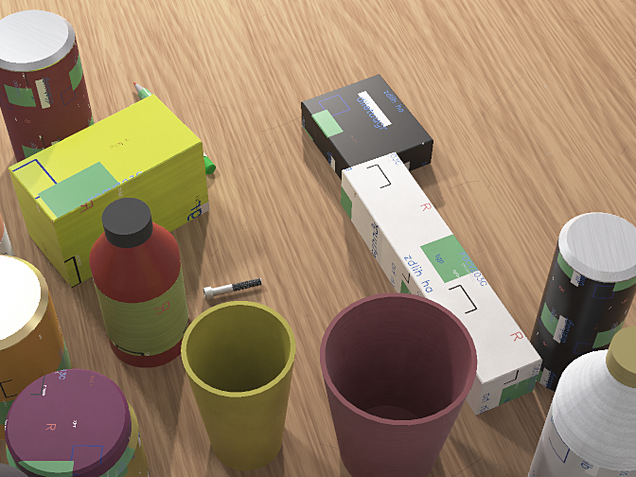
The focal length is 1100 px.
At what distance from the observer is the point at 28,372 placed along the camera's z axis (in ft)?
2.17

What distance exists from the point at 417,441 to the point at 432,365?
7.1 centimetres

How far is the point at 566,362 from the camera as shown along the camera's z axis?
707mm

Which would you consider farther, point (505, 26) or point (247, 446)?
point (505, 26)

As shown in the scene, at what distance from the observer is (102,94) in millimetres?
923

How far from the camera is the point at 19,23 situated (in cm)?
79.3

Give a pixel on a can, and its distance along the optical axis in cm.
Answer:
(587, 291), 64.8 cm

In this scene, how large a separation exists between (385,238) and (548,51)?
11.37 inches

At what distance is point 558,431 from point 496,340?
4.71 inches

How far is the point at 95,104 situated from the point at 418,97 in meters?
0.27

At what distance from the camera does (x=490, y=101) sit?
91.9 centimetres

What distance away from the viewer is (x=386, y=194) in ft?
2.62

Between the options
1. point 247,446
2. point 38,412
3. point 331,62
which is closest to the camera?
point 38,412

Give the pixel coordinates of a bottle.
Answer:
(139,285)

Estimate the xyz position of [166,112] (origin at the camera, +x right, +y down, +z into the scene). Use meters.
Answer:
(-0.111, -0.093, 0.801)

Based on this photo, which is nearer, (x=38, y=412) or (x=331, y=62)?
(x=38, y=412)

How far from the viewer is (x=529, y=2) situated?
1.00 metres

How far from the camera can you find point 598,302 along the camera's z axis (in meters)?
0.65

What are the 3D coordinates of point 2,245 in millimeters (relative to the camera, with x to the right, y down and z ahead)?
(-209, 5, 722)
